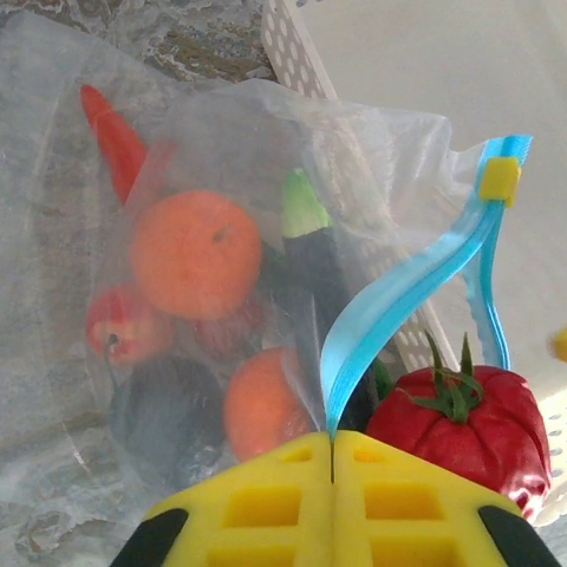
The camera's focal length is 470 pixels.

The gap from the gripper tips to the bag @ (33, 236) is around 9.8 inches.
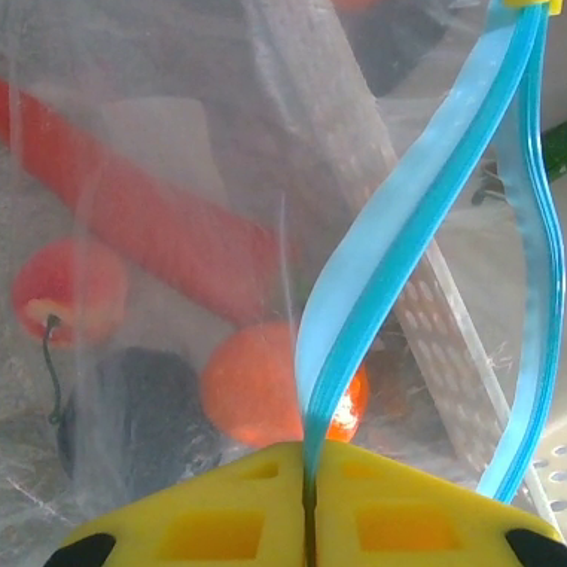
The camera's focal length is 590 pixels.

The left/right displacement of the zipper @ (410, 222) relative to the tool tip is 0.6 inches right.
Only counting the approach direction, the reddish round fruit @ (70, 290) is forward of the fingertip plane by 6.0 inches.
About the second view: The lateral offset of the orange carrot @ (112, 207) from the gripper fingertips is 3.4 inches left.
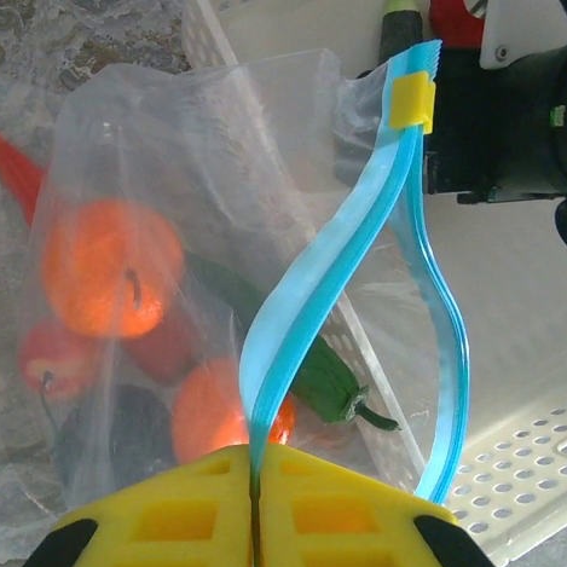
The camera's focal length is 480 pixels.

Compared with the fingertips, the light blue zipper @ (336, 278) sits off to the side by 0.6 inches right.
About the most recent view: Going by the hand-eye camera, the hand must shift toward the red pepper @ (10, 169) up.
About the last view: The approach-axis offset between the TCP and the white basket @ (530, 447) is 5.6 inches.
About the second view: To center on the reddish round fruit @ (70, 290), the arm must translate left.
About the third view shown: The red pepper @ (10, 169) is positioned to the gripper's left.
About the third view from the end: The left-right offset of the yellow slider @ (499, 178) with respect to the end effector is 2.0 inches right.
